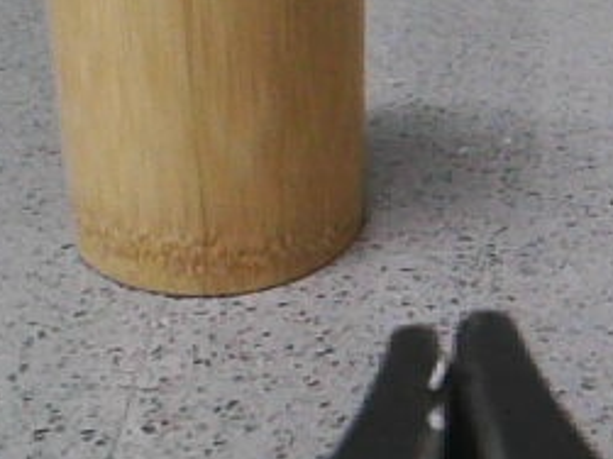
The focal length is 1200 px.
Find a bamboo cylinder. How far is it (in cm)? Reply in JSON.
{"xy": [194, 8], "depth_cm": 27.0}
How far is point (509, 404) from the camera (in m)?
0.093
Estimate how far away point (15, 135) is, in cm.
39.0
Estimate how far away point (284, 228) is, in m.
0.302
